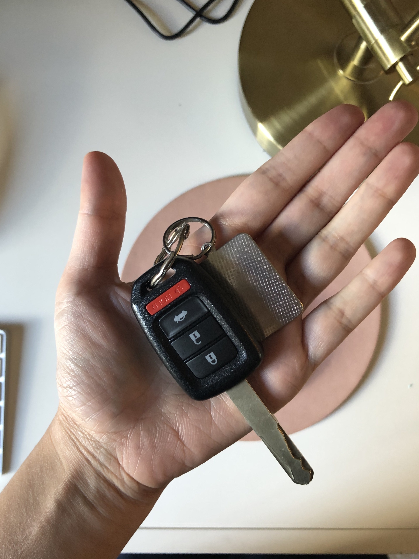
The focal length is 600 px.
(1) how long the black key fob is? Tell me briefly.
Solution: Around 6.0 centimetres long.
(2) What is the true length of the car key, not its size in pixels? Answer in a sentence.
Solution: I make the car key about 11.9 centimetres.
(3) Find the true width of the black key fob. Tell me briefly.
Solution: The black key fob: about 3.8 centimetres.
